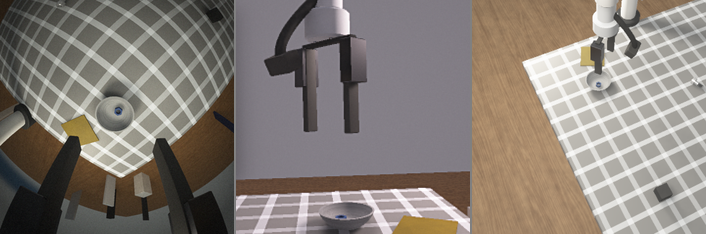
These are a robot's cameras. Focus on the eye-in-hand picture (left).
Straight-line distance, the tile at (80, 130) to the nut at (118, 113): 110 millimetres.
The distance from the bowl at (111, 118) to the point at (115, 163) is 164 millimetres.
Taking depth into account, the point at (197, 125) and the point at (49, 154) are 2673 millimetres apart.
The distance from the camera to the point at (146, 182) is 1558 millimetres.
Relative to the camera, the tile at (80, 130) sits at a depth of 260 millimetres.
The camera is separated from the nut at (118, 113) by 229 millimetres.
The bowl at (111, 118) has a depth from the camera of 240 millimetres.
